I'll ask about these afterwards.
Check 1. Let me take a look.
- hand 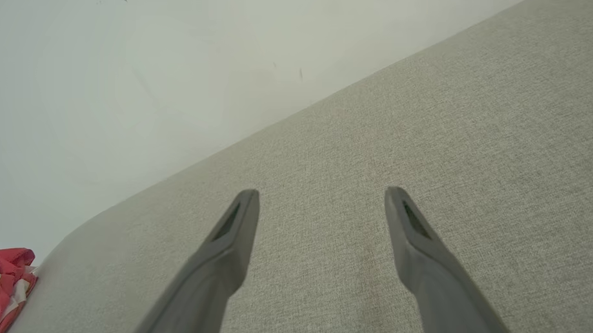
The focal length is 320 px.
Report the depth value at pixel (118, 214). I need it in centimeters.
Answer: 53
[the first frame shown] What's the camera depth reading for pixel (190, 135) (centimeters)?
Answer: 70
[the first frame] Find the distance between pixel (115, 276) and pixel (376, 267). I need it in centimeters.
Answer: 31
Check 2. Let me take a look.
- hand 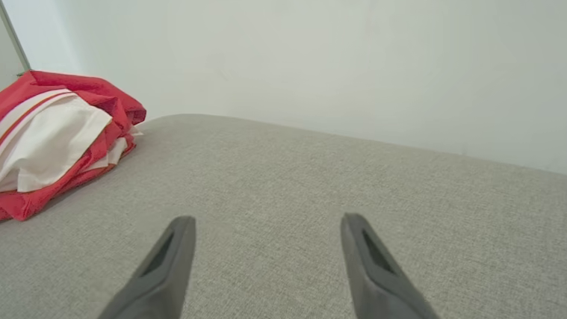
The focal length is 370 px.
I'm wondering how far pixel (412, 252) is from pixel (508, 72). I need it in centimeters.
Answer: 35
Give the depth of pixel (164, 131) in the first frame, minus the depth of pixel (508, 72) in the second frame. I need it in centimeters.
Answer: 23
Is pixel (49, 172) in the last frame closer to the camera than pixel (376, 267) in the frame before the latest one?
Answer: no
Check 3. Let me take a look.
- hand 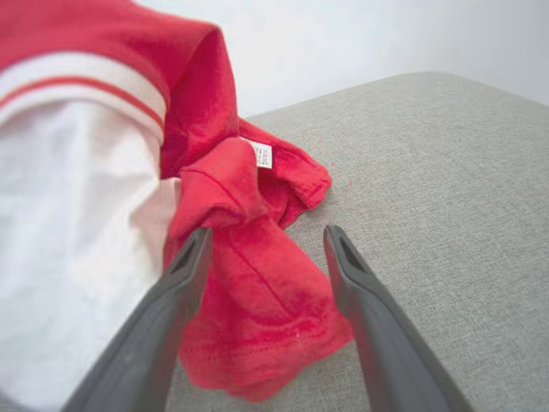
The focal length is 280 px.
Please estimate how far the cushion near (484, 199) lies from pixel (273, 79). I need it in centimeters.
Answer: 49
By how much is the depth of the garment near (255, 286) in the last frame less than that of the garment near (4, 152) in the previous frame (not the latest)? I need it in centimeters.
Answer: 23
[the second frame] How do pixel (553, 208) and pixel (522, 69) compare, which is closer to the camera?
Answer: pixel (553, 208)
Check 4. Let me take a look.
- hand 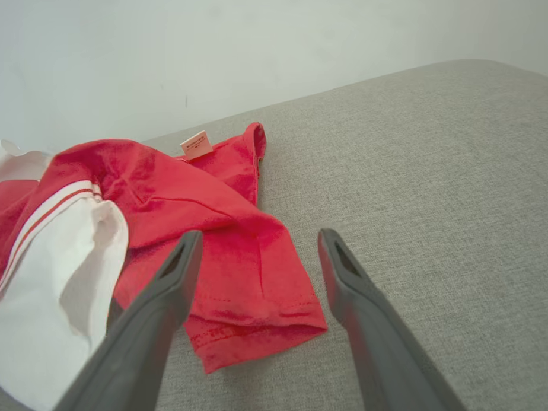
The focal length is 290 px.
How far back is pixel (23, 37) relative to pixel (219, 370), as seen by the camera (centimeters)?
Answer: 36
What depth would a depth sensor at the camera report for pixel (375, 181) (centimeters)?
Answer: 22
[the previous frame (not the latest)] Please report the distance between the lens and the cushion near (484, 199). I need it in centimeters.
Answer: 19
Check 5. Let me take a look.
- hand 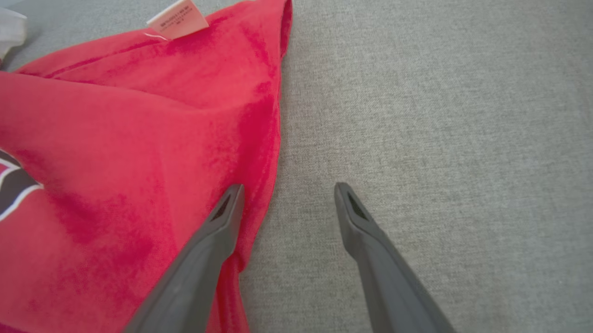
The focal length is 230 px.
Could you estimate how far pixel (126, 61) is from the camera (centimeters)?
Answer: 15
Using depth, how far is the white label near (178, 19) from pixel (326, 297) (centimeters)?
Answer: 17
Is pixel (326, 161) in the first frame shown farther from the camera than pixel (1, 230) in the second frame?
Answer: no
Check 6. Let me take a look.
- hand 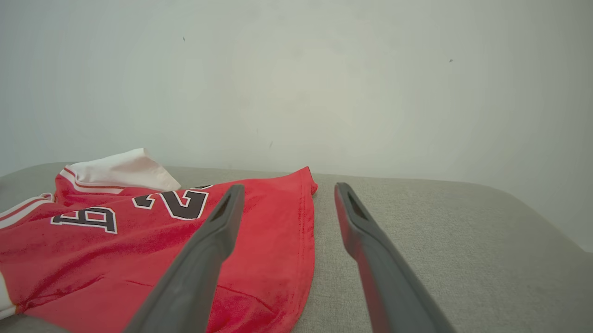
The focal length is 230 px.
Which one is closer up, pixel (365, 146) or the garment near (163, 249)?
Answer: garment near (163, 249)
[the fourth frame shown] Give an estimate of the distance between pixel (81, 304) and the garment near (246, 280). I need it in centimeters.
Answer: 10
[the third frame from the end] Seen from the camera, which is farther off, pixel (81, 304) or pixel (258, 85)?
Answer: pixel (258, 85)
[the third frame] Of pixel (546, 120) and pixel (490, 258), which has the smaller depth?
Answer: pixel (490, 258)
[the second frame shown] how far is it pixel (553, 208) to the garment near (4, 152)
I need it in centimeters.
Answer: 49
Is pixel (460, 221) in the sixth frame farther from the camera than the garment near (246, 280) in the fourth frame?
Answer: yes
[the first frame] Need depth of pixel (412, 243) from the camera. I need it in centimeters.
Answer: 8
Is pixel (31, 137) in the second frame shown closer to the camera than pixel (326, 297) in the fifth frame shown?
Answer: no
